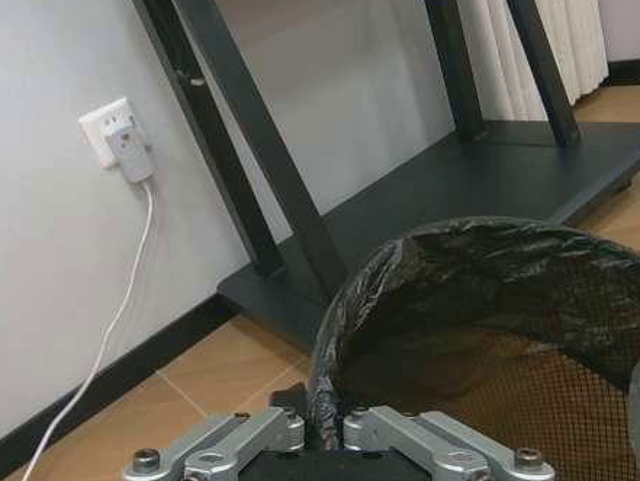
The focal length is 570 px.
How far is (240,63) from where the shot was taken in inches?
28.08

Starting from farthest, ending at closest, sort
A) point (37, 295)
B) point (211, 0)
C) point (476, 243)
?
point (37, 295)
point (211, 0)
point (476, 243)

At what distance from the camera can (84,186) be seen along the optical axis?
87.1 centimetres

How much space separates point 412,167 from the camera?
116.7 cm

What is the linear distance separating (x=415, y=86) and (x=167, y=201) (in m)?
0.61

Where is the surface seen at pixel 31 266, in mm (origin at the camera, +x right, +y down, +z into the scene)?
(-439, 39, 842)

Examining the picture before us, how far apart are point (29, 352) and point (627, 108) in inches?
49.87

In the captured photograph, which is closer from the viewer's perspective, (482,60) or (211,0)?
(211,0)

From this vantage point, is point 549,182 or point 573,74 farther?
point 573,74

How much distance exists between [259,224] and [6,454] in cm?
53.8

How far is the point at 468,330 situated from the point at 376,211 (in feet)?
2.48

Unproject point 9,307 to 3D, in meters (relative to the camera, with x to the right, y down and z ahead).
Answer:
(-0.469, 0.101, 0.832)

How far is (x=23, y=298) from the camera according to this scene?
2.765 feet

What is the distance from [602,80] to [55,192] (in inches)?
49.11

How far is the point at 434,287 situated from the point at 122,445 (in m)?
0.71

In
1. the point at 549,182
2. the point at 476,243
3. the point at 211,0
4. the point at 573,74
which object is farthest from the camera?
the point at 573,74

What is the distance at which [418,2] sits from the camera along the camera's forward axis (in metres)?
1.21

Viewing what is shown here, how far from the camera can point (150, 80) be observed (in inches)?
35.72

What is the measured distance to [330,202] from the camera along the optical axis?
1153 millimetres

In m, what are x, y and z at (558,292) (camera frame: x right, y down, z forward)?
(0.116, 0.026, 0.284)

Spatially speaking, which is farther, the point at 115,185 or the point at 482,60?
the point at 482,60

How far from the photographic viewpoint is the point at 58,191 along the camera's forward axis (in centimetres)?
85.0

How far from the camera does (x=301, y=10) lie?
1051mm
